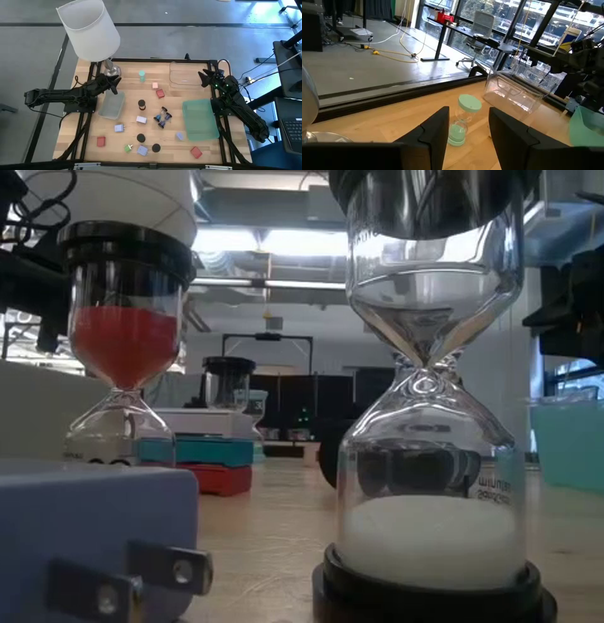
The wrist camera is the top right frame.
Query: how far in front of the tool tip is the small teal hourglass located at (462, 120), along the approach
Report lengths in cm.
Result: 15.1 cm
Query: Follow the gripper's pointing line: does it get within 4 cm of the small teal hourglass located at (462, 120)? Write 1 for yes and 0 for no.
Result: 0
